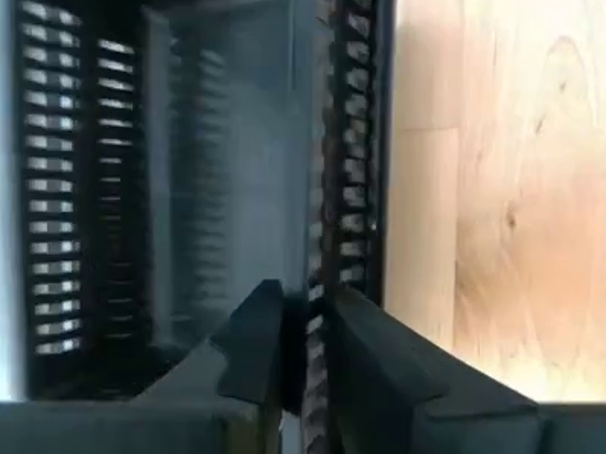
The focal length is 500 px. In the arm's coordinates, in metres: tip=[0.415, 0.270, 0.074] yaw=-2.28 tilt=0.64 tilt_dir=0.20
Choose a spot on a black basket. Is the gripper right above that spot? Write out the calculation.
Black basket: pixel (201, 49)
Going straight down, the gripper lands at: (391, 283)
Offset right in the picture ≈ -0.061 m
Offset up in the picture ≈ 0.083 m
Picture right, in the arm's axes = (cos(yaw), sin(yaw)) = (cos(-2.28), sin(-2.28)) = (-0.651, -0.759)
Picture up, in the arm's axes = (-sin(yaw), cos(yaw)) = (0.759, -0.651)
Move = offset right · picture right + offset up · picture up = -0.061 · (-0.651, -0.759) + 0.083 · (0.759, -0.651) = (0.103, -0.008) m
New position = tip + move = (0.415, 0.270) + (0.103, -0.008) = (0.518, 0.262) m
Distance to move = √(0.103² + (-0.008)²) = 0.103 m
Lined up (within 0.02 m)? 0.103 ≥ 0.02, so no
